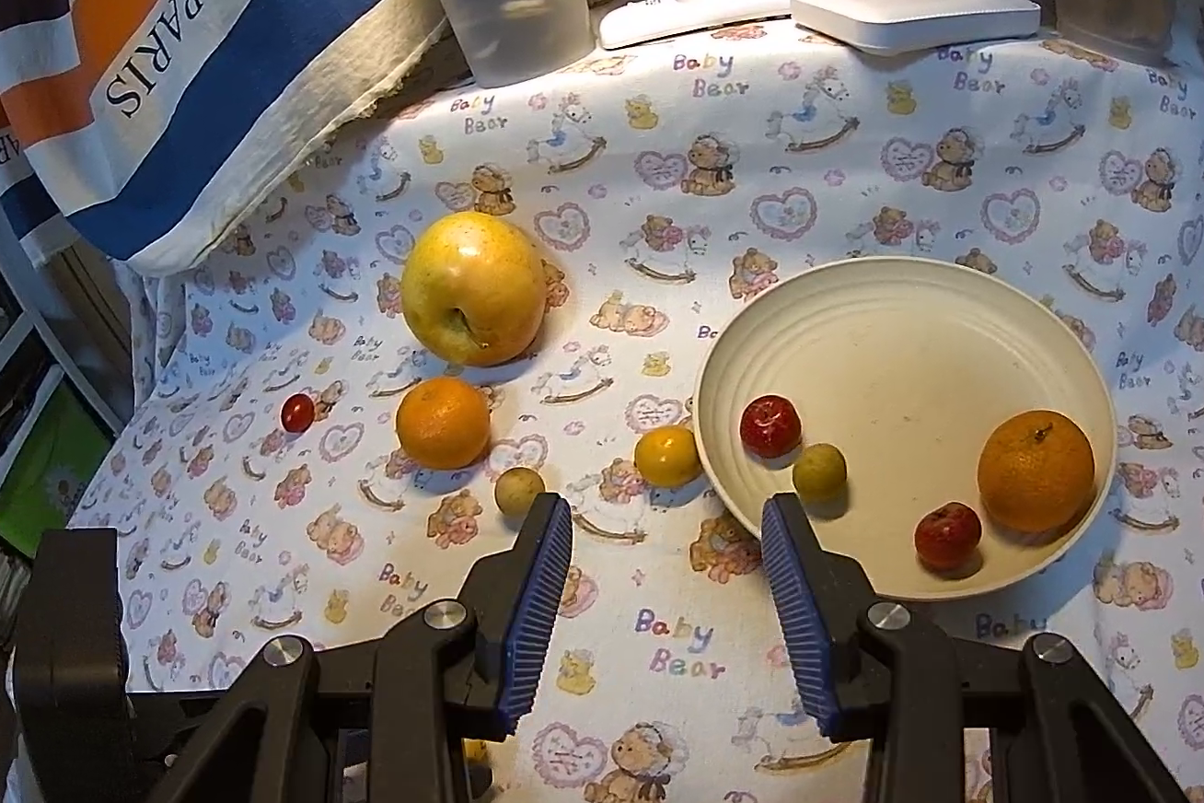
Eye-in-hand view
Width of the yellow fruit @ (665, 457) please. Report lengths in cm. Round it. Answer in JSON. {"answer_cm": 3}
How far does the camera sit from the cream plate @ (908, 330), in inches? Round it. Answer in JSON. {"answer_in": 11}
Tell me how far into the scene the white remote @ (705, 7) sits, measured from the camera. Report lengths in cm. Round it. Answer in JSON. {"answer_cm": 28}
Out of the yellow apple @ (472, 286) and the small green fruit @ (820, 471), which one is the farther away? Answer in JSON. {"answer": "yellow apple"}
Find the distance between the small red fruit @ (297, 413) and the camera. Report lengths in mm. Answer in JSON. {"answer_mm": 318}
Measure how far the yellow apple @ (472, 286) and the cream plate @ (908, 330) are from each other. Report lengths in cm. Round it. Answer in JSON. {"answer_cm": 23}
